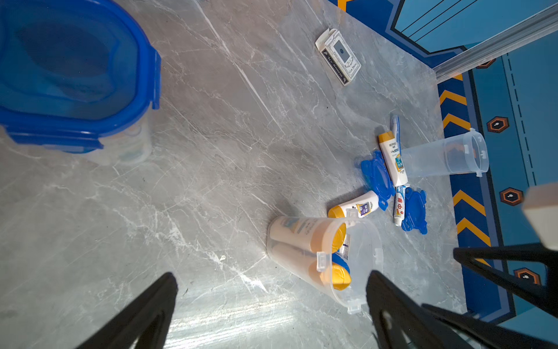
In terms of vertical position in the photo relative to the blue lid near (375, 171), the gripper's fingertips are further down.
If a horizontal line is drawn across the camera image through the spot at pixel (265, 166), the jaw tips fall below it.
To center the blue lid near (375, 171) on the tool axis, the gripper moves 22.1 cm to the right and 10.2 cm down.
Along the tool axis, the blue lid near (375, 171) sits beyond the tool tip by 31.4 cm.
